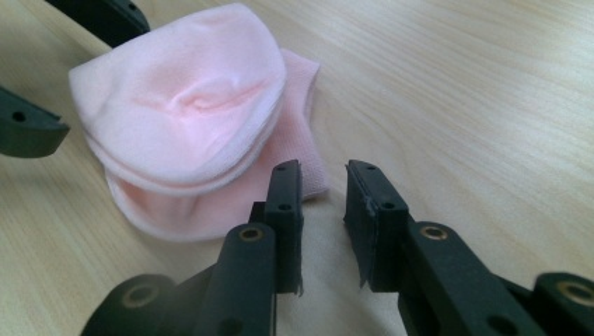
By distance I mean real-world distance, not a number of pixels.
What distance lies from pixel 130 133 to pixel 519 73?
0.18 m

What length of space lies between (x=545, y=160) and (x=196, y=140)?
5.60 inches

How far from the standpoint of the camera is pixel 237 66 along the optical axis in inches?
4.72

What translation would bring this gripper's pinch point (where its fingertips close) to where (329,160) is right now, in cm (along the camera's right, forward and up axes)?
(0.5, 1.3, 1.2)

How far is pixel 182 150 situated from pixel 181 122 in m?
0.02

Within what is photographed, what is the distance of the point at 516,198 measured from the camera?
118 mm

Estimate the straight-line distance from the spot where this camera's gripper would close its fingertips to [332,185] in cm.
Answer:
0.9

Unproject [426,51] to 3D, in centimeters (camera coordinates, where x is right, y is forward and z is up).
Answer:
(7.1, 16.4, 6.4)

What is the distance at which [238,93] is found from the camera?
0.11 m

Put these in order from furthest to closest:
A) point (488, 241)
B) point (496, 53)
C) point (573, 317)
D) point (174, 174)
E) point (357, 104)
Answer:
point (496, 53), point (357, 104), point (488, 241), point (174, 174), point (573, 317)

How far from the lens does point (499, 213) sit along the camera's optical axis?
11.4cm

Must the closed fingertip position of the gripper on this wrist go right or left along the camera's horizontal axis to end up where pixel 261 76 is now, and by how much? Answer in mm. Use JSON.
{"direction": "left", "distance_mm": 22}

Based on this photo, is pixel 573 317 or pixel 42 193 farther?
pixel 42 193

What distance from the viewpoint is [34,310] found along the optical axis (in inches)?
3.75

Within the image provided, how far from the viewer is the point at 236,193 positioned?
0.355 ft

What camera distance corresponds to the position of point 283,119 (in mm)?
126

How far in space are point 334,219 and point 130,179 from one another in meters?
0.07

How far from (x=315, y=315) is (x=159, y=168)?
0.217 feet

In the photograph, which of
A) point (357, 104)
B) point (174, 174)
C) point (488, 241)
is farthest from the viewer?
point (357, 104)

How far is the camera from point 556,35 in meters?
0.17

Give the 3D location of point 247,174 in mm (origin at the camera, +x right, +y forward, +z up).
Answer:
(-17, 110, -2)

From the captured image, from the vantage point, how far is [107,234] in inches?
4.26

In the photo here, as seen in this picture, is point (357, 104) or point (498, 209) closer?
point (498, 209)

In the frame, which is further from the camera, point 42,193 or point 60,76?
point 60,76

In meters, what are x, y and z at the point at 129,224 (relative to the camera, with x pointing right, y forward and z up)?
(-0.061, 0.110, -0.020)

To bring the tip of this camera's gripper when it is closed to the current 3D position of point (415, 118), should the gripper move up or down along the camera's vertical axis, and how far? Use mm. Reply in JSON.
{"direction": "up", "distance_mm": 31}

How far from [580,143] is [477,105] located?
0.147 feet
